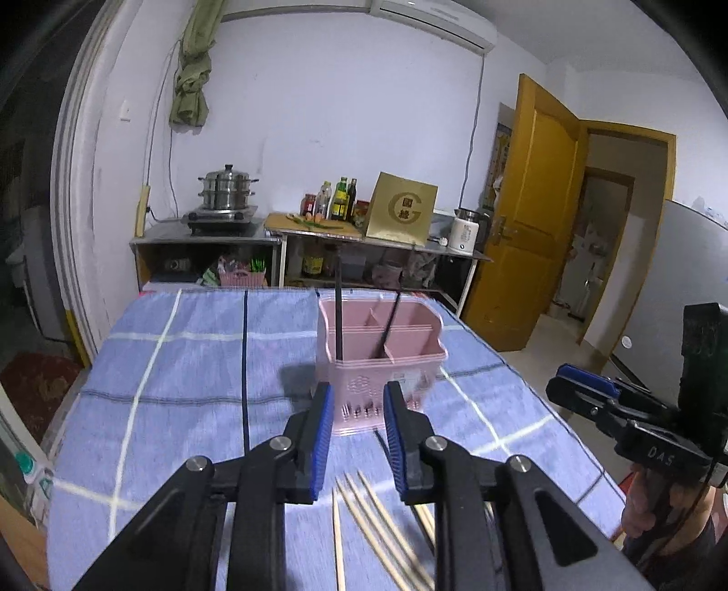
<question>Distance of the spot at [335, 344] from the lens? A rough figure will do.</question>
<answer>31 cm</answer>
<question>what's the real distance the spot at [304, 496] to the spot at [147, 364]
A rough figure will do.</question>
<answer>42 cm</answer>
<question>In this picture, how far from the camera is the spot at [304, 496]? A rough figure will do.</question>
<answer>7 cm</answer>
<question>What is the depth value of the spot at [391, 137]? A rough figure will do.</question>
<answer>142 cm</answer>
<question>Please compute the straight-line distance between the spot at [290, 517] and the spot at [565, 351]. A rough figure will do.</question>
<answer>290 cm</answer>
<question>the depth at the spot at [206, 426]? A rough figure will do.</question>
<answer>29 cm</answer>
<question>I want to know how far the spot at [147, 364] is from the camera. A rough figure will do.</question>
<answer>34 cm</answer>
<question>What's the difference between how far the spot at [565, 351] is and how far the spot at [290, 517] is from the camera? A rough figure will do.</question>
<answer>201 cm</answer>
